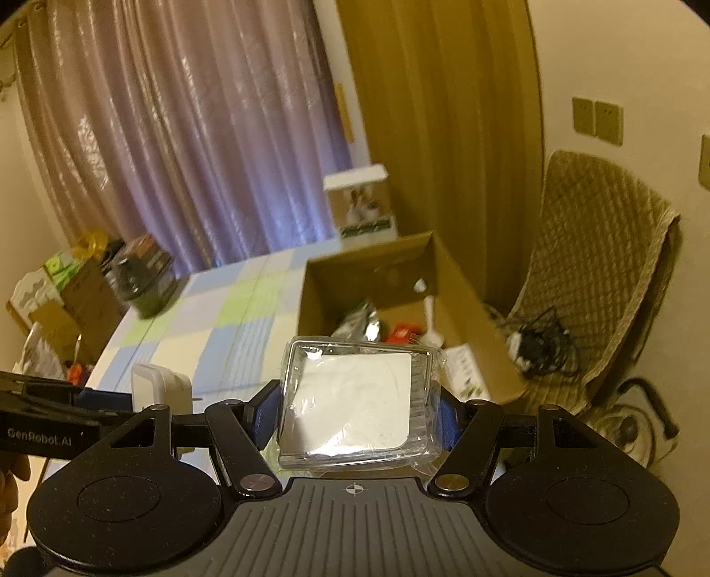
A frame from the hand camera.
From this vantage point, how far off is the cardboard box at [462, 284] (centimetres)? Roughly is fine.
Roughly 41 centimetres.

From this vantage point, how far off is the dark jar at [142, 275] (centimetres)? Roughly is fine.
Roughly 70 centimetres.

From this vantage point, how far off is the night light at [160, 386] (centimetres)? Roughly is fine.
Roughly 18 centimetres.

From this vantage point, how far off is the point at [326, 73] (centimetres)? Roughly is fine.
Roughly 126 centimetres.

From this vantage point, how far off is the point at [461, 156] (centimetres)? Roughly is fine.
Roughly 77 centimetres.

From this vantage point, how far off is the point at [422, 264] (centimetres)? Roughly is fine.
Roughly 55 centimetres.

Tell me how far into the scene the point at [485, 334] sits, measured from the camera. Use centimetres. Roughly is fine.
Roughly 35 centimetres.

